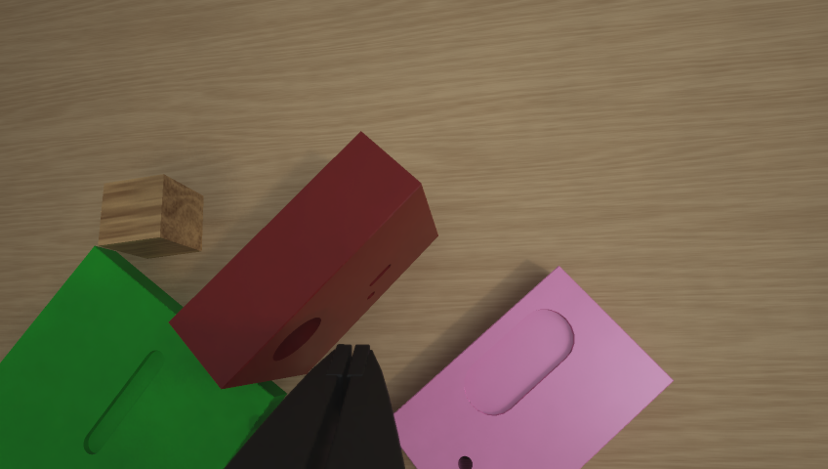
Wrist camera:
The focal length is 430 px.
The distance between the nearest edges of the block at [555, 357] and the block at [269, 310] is 5 cm.
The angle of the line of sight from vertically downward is 16°.
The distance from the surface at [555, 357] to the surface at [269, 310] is 15 cm.
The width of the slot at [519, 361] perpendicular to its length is 3 cm.
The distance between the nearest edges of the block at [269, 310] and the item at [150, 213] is 7 cm.
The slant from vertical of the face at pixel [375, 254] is 0°.
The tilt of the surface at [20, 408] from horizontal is 0°.
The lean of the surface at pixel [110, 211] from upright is 90°.
